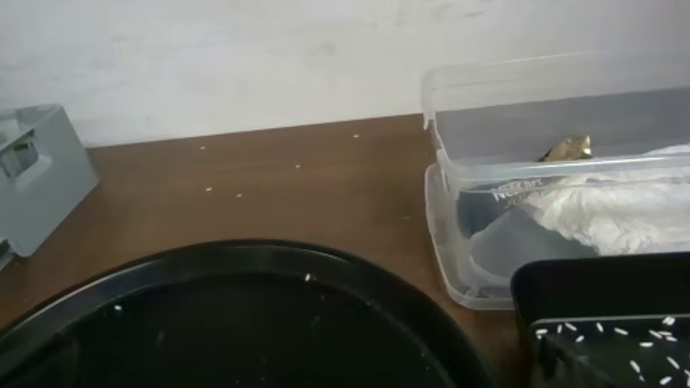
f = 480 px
(1) Work out how far the point at 689,123 is from the camera's viewpoint. Report lengths in inches. Digits only.
Solution: 19.7
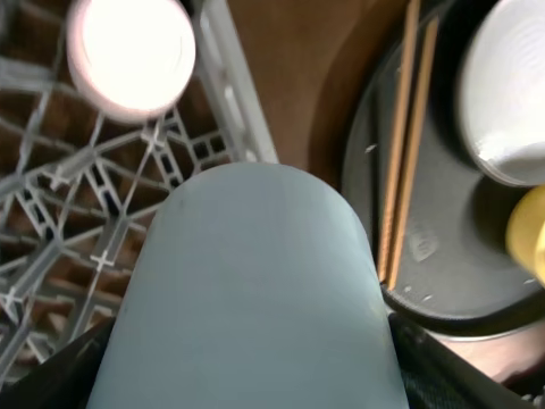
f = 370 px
(2) Work out how far the point at 416,186 is from the camera's viewpoint. Report lengths in inches. Digits only.
Solution: 13.6
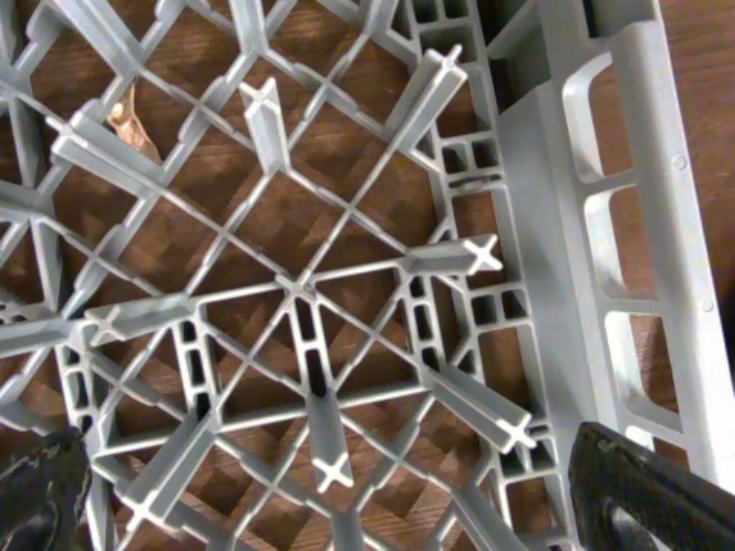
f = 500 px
(3) Work out how far the point at 697,257 is from the camera's viewpoint. Report lengths in inches. Digits only.
Solution: 5.5
